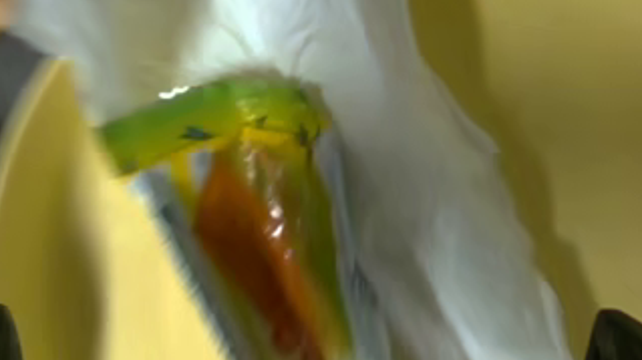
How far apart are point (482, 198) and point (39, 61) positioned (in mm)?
106

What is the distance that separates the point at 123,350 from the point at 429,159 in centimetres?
9.3

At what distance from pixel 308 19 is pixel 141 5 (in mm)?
32

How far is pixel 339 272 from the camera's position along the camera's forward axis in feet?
0.415

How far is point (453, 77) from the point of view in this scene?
0.149 metres

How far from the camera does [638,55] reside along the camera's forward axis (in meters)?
0.142

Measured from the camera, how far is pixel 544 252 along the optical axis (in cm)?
15.6

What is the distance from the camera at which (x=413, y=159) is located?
0.412 ft

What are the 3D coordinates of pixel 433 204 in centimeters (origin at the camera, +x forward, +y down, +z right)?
(13.0, 0.4, 2.2)

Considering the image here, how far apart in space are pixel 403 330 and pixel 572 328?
0.050 meters

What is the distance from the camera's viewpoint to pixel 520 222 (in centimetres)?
14.5

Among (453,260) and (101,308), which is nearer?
(453,260)

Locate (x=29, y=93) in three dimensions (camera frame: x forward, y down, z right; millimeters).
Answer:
(138, -19, -63)

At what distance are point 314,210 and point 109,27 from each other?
5.1 centimetres

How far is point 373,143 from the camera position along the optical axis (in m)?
0.122

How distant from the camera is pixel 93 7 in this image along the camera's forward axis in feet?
0.376

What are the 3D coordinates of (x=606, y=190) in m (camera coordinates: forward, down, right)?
(0.154, 0.002, 0.066)

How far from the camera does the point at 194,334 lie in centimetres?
16.4

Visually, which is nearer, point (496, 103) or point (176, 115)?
point (176, 115)

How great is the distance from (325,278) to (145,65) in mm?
54

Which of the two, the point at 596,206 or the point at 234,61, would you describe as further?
the point at 596,206
